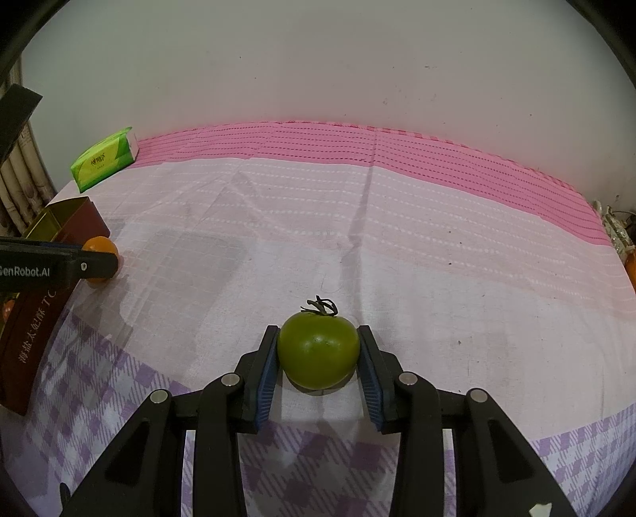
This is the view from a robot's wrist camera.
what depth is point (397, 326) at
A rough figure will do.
around 0.13 m
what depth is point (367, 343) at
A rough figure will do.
around 0.10 m
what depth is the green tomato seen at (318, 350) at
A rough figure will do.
around 0.09 m
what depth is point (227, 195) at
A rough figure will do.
around 0.22 m
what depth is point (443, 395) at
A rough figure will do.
around 0.07 m
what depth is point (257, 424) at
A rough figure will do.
around 0.07 m
